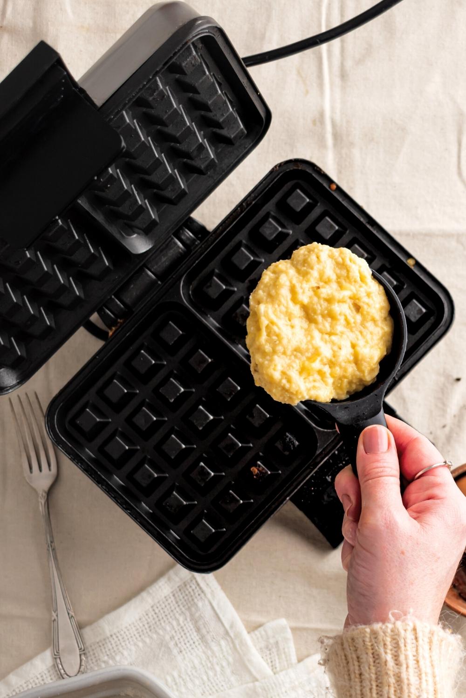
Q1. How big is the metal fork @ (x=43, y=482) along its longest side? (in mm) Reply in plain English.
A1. Roughly 199 mm at its longest.

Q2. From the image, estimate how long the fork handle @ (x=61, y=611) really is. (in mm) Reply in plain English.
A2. It measures roughly 129 mm.

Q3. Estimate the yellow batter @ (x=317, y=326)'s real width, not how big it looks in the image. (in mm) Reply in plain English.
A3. 76 mm wide.

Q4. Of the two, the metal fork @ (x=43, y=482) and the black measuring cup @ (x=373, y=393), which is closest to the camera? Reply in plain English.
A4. Pretty sure it's the black measuring cup.

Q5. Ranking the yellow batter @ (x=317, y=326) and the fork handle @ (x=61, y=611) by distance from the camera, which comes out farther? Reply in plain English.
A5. That would be the fork handle.

